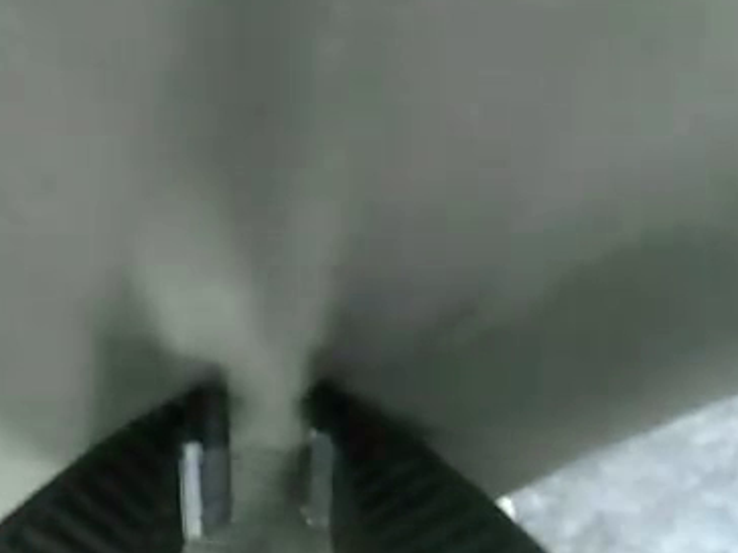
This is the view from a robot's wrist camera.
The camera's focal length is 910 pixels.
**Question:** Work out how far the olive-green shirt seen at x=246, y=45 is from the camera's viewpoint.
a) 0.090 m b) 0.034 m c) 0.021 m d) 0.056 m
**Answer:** a) 0.090 m

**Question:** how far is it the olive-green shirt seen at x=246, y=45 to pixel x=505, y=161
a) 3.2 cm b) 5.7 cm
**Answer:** a) 3.2 cm

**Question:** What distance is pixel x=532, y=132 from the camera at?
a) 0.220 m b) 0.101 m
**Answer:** b) 0.101 m

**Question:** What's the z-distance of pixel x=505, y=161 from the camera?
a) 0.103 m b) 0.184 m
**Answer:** a) 0.103 m

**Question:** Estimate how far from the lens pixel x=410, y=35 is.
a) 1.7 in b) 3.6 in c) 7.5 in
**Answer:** b) 3.6 in

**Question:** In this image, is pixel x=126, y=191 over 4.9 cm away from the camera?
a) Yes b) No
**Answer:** a) Yes

